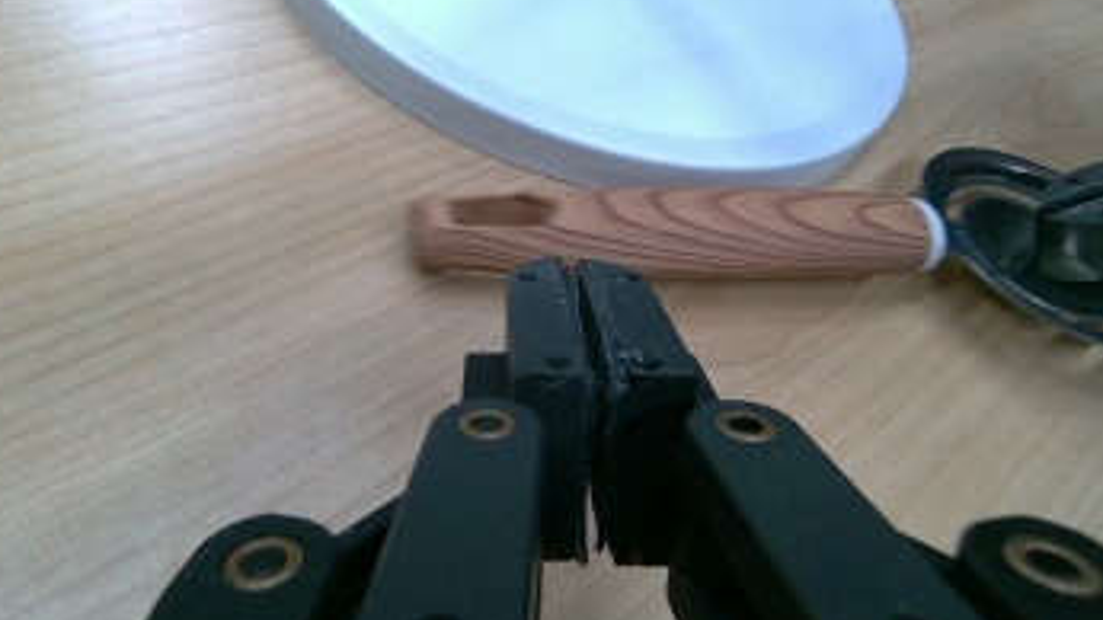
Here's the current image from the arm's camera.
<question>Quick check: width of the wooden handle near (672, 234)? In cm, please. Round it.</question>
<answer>2 cm</answer>
